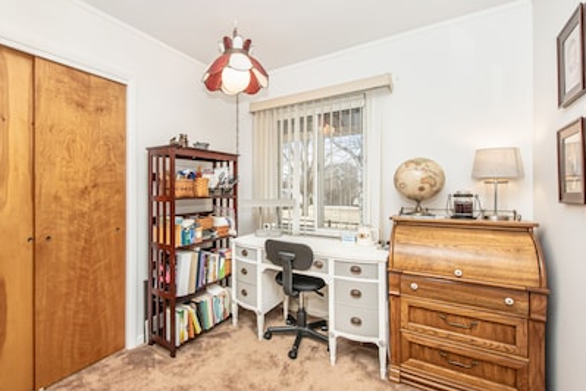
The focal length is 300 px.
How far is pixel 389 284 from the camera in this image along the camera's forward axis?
214 cm

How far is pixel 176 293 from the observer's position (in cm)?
231

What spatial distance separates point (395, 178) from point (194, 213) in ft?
5.79

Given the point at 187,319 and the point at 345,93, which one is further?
the point at 345,93

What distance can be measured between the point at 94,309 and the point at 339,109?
2639 millimetres

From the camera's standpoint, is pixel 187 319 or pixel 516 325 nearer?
pixel 516 325

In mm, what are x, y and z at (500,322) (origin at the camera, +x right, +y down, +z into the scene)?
(1117, 707, 1923)

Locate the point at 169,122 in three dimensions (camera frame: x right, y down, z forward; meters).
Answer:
(-1.17, -0.67, 2.62)

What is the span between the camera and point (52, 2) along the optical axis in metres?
1.73

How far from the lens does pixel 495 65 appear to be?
2443mm

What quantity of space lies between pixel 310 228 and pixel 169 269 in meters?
1.41

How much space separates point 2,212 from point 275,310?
8.04 feet

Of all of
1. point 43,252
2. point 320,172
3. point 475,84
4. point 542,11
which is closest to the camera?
point 43,252

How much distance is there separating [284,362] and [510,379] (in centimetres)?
133

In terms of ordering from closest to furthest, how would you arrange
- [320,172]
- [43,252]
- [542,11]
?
[43,252], [542,11], [320,172]

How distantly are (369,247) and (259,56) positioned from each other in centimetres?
204

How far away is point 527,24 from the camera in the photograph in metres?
2.35

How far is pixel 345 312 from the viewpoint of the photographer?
7.56ft

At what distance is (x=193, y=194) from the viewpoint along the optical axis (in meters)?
2.45

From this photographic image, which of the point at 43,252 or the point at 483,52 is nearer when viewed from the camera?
the point at 43,252

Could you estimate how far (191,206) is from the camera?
109 inches

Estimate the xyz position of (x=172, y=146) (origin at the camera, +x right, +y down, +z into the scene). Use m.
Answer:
(-0.97, -0.39, 2.24)

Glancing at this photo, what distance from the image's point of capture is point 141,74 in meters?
2.34
